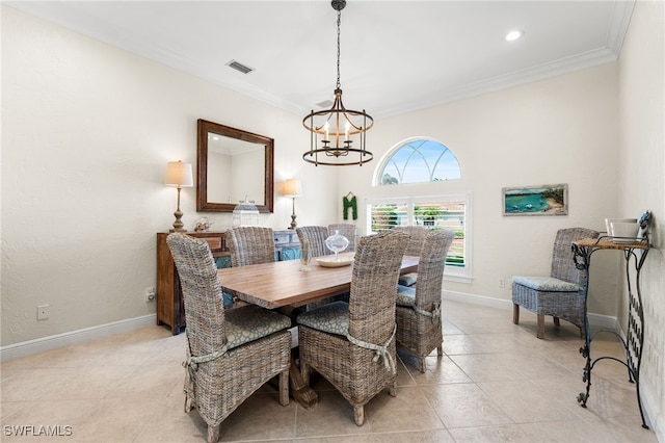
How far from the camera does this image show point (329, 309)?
1972mm

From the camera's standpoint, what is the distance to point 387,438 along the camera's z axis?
1.50 m

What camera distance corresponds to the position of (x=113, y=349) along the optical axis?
251cm

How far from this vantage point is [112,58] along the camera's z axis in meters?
2.82

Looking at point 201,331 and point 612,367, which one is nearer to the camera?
point 201,331

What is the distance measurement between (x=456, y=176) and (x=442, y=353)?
2.59m

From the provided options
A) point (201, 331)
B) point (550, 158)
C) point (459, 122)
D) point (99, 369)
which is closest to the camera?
point (201, 331)

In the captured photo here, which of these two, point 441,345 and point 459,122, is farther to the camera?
point 459,122

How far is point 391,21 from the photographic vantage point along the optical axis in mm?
2617

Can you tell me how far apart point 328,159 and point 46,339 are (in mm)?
4299

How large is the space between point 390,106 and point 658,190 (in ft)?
11.3

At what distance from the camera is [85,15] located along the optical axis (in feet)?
8.27

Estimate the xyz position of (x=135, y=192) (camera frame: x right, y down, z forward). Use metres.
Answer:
(-2.01, -0.29, 2.97)

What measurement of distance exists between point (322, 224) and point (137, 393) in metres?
3.63

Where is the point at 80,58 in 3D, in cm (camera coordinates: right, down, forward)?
(-229, -148, 264)

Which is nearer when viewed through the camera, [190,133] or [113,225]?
[113,225]

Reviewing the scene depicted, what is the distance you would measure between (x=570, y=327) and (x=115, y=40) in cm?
542

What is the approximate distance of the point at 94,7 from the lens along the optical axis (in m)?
2.45

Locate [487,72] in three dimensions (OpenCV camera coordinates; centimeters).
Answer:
(187, -179, 350)

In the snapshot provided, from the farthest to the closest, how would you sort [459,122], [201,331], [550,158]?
1. [459,122]
2. [550,158]
3. [201,331]

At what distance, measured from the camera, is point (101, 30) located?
2.70 meters

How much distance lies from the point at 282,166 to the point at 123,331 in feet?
9.23

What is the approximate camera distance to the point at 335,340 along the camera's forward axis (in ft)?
5.52
